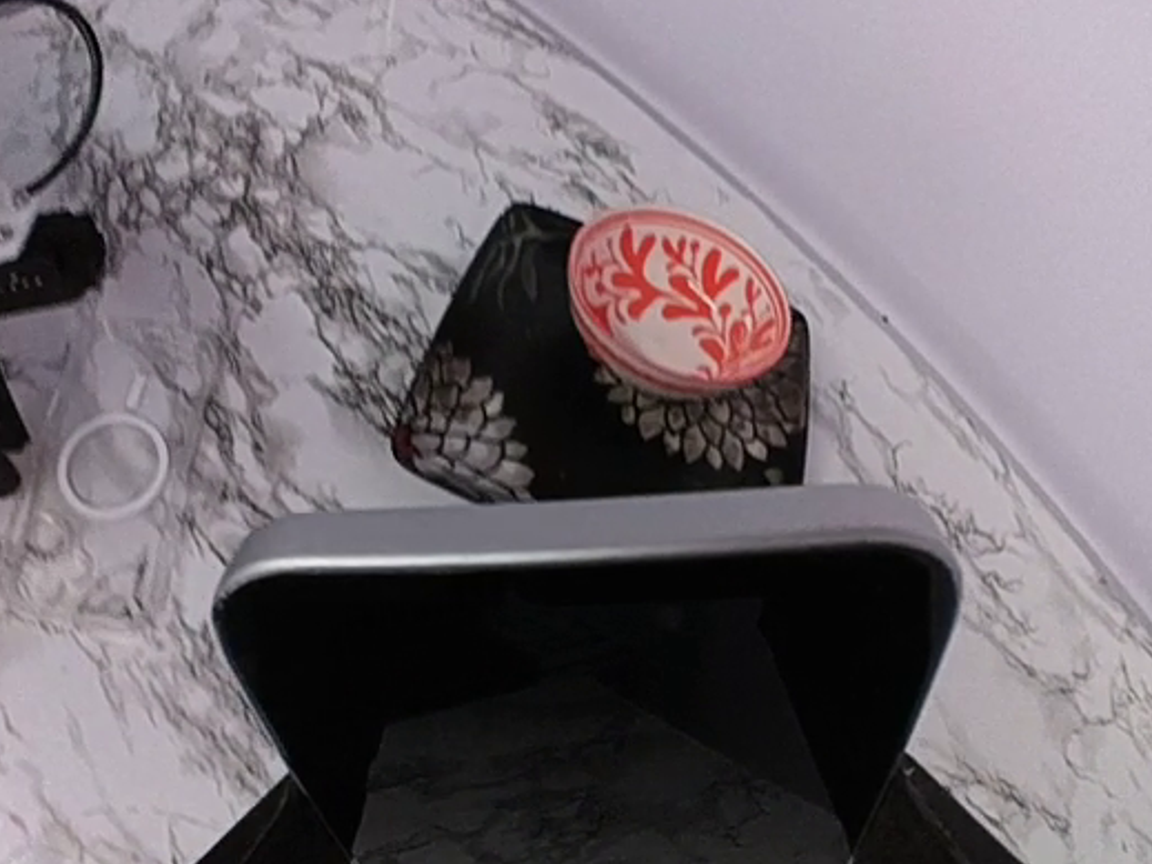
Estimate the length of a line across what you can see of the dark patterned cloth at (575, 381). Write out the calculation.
True size ≈ 19.6 cm
Endpoints: (439, 326), (803, 475)
Apparent size = sqrt((803 - 439)^2 + (475 - 326)^2) = 393 px
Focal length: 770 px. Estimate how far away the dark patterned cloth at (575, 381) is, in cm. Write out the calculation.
Distance from the camera = focal length * true size / apparent size = 770 * 19.6 / 393 = 38.4 cm
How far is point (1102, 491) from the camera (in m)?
0.452
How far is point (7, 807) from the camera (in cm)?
20.9
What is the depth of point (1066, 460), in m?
0.466
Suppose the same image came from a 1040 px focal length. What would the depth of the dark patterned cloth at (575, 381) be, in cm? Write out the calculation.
Distance from the camera = focal length * true size / apparent size = 1040 * 19.6 / 393 = 51.9 cm
